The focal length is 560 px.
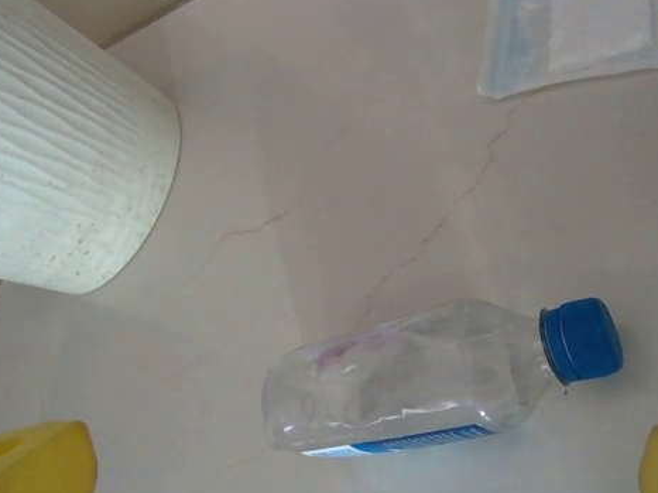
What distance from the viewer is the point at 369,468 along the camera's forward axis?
11.14 inches

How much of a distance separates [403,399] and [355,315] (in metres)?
0.096

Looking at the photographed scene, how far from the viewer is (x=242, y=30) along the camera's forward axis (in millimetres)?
521

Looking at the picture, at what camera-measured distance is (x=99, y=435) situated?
445 millimetres

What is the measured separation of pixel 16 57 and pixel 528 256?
371 mm

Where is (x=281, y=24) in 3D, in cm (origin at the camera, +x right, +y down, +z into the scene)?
(-4.0, -19.1, 48.1)

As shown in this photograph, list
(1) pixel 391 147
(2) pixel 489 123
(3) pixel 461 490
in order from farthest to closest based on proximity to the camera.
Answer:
(1) pixel 391 147 → (2) pixel 489 123 → (3) pixel 461 490

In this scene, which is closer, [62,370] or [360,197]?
[360,197]

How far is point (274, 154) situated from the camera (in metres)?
0.424

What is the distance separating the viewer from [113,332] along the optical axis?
0.483m

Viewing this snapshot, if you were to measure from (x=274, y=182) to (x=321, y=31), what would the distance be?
0.130 metres

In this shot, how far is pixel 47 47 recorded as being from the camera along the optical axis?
42.6 centimetres

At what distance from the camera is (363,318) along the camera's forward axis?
317mm

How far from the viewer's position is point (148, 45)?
64.4cm

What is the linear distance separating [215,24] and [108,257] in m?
0.252

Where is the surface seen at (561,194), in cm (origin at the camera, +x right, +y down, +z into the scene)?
(11.4, -2.6, 26.6)

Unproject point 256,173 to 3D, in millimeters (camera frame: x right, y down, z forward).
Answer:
(-55, -56, 430)

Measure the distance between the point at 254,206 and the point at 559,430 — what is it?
0.868ft

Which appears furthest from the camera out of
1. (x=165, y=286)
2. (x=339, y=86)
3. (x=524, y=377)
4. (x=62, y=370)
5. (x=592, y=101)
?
(x=62, y=370)

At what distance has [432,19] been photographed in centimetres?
36.5

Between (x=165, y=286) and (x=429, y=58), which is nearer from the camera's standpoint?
(x=429, y=58)

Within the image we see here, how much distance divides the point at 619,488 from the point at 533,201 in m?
0.135

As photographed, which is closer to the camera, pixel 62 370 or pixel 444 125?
pixel 444 125
